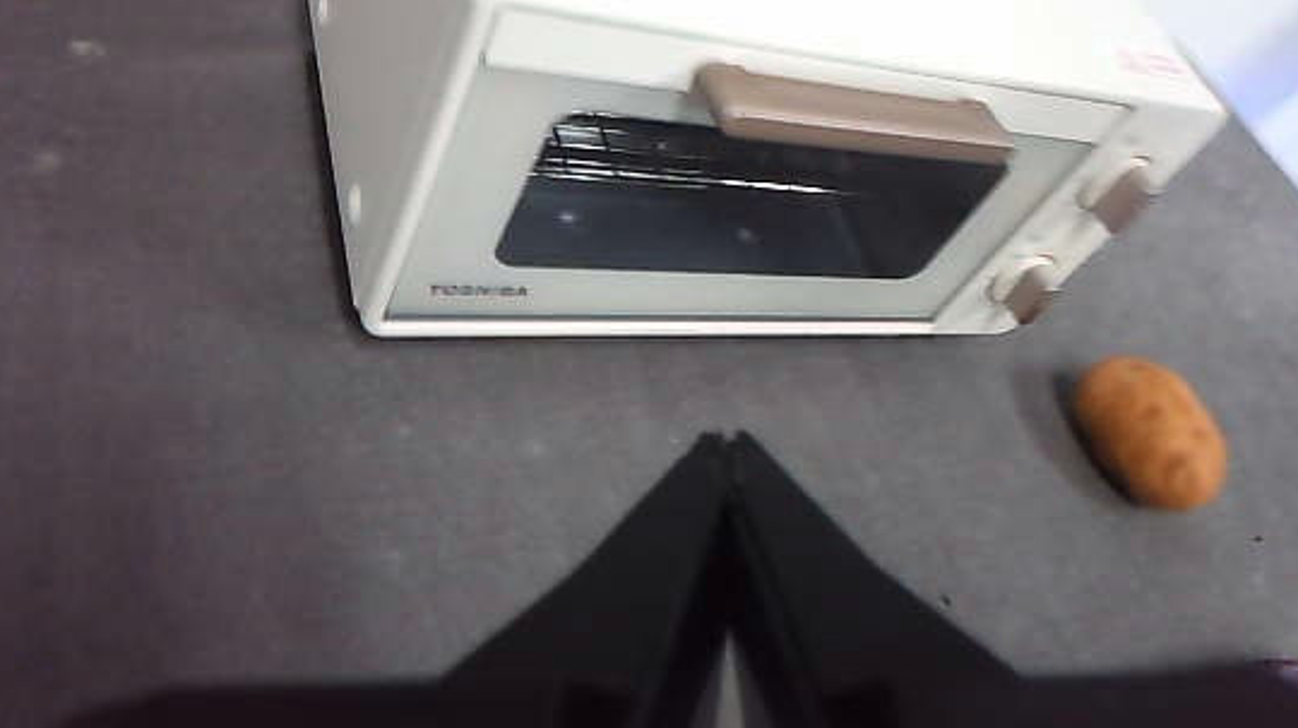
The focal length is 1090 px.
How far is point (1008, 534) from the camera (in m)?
0.555
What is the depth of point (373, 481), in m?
0.428
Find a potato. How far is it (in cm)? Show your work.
Pixel: (1152, 431)
Edge pixels: (1107, 359), (1192, 507)
Size in the image = sqrt((1192 - 1107)^2 + (507 - 359)^2) = 171 px
True size: about 8.9 cm
Depth = focal length * true size / size in the image = 1090 * 8.9 / 171 = 56.7 cm
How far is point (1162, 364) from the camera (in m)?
0.717
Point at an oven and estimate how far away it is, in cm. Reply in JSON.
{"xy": [731, 80], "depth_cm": 36.8}
